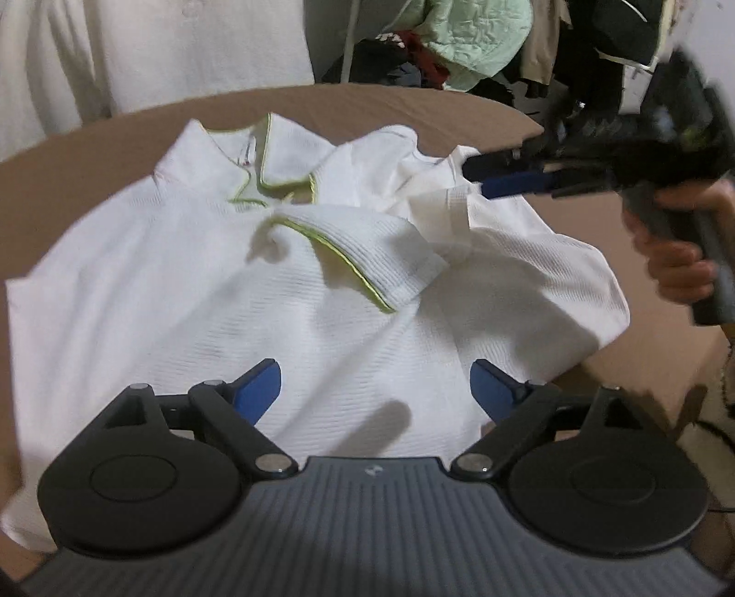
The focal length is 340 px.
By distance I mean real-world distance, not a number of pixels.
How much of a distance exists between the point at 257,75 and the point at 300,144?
0.453 m

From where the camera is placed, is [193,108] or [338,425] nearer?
[338,425]

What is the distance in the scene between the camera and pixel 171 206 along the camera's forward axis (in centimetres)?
26.3

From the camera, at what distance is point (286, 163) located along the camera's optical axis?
0.321 meters

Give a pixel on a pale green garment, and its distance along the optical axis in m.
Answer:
(477,36), 0.746 m

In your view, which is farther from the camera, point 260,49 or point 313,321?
point 260,49

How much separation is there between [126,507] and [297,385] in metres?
0.140

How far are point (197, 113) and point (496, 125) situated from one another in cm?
49.7

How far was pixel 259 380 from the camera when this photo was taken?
120mm

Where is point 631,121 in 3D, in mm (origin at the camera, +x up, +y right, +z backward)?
(100, 141, -127)

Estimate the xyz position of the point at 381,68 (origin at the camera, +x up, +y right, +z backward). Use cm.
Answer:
(68.4, 1.8, -82.8)

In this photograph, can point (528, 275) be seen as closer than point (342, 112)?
Yes

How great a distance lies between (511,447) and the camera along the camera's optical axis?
0.068 metres

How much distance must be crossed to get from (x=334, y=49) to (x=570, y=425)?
40.53 inches

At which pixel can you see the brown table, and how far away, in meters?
(413,109), 0.476 meters

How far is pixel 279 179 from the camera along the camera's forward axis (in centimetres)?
30.5

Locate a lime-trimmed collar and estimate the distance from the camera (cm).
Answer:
[275, 183], 30.1 cm

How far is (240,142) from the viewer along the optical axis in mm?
343

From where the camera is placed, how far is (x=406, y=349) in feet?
0.666

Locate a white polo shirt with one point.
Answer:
[294, 312]

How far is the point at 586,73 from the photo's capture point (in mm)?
953
